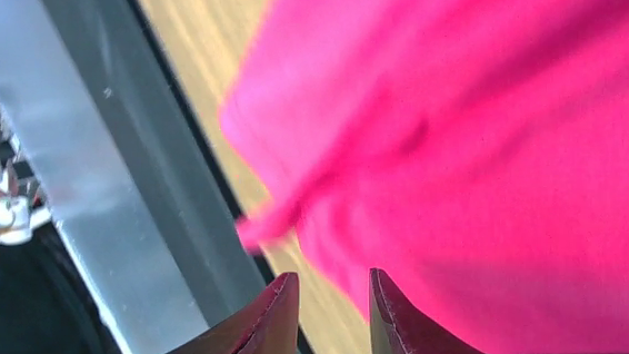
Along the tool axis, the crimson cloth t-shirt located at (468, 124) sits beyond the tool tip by 2.7 cm.
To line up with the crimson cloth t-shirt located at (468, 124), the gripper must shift right.
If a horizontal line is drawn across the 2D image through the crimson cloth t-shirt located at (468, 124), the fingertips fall below it.
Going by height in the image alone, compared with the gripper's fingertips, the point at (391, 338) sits lower.
